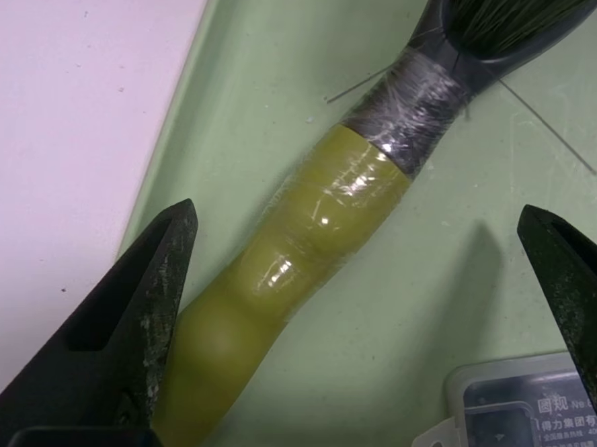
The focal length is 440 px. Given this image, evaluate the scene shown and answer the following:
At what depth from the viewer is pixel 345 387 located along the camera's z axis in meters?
0.134

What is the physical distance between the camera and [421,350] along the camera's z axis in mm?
134

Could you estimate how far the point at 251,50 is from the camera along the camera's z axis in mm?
145

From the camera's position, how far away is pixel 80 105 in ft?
0.478

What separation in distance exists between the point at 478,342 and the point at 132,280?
104 mm

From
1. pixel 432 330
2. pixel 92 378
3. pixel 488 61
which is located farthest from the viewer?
pixel 432 330

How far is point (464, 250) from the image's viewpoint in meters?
0.136

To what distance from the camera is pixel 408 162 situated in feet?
0.379

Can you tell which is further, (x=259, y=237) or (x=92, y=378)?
(x=259, y=237)

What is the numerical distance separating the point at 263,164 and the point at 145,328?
7.0 centimetres

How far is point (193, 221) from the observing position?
12.4 cm

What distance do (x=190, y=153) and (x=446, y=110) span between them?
0.080m

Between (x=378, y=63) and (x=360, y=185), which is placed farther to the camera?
(x=378, y=63)

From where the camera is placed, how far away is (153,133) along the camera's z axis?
0.471 feet

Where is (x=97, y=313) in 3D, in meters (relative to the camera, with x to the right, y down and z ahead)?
(-0.038, 0.017, 0.084)

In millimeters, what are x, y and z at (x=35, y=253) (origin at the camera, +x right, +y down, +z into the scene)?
(-83, 10, 142)

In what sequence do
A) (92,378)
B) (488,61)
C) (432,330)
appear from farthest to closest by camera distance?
(432,330) → (488,61) → (92,378)

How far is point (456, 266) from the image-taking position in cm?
13.6

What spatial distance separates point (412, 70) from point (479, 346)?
0.284 ft

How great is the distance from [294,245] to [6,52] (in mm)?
118

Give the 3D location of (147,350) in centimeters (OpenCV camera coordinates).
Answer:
(-3.0, 2.5, 8.8)

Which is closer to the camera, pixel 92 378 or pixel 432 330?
pixel 92 378

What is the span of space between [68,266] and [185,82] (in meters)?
0.069
